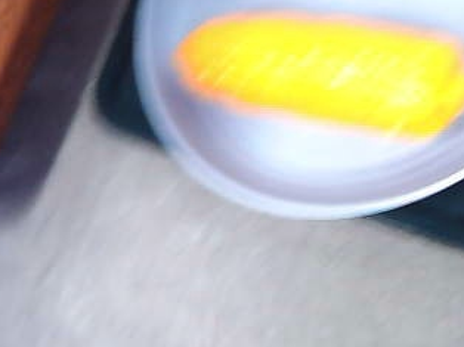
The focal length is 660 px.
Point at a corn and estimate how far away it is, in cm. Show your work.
Position in the image: (402, 81)
Edges: (317, 117), (336, 18)
Apparent span = √((336 − 317)² + (117 − 18)²) = 101 px
Real span ≈ 4.2 cm
Distance from the camera = focal length × real span / apparent span = 660 × 4.2 / 101 = 27.4 cm
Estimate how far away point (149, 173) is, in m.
0.36
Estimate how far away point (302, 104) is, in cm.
29.1
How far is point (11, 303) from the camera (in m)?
0.39
